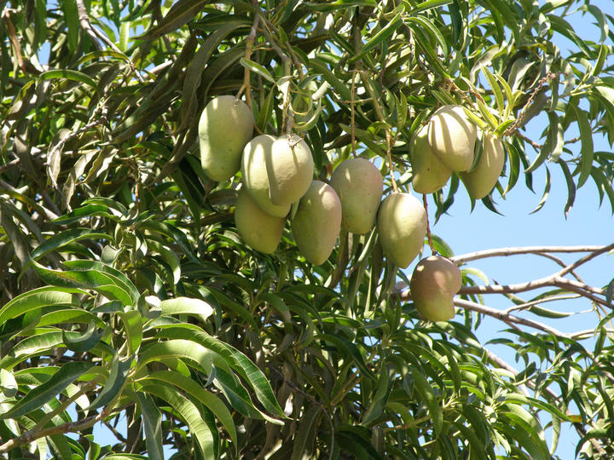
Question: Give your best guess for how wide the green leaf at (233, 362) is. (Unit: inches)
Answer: Approximately 1.7 inches.

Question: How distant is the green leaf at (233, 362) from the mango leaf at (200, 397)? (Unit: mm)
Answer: About 55 millimetres apart.

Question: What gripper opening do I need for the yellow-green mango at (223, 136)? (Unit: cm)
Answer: roughly 6.3 centimetres

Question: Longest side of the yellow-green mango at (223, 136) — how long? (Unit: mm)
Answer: It's about 108 millimetres long.

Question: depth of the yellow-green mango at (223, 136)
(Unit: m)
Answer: That's 1.439 metres.

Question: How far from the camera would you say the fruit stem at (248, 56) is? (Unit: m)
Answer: 1.505 metres.

